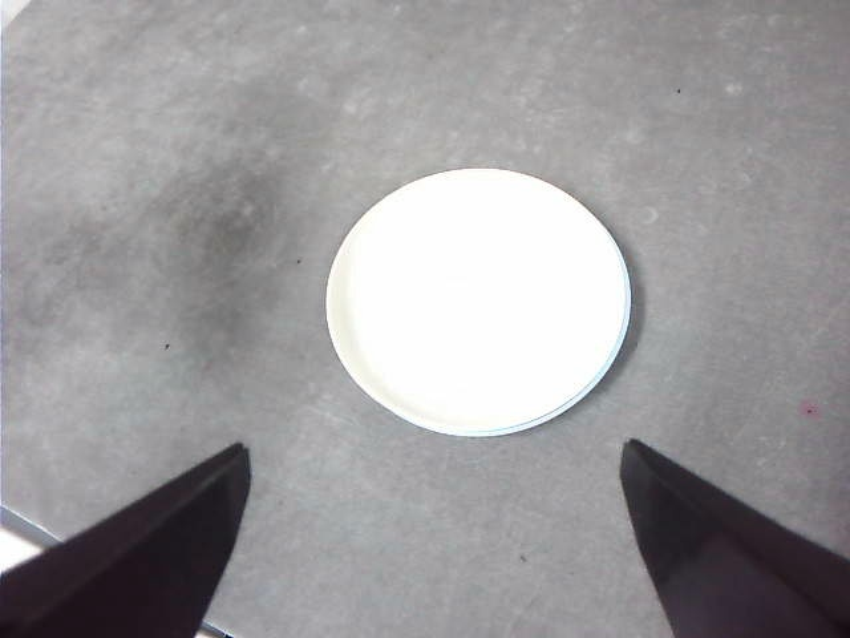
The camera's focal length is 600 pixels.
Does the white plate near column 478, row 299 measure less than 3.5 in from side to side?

No

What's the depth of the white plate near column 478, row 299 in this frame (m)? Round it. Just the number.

0.44

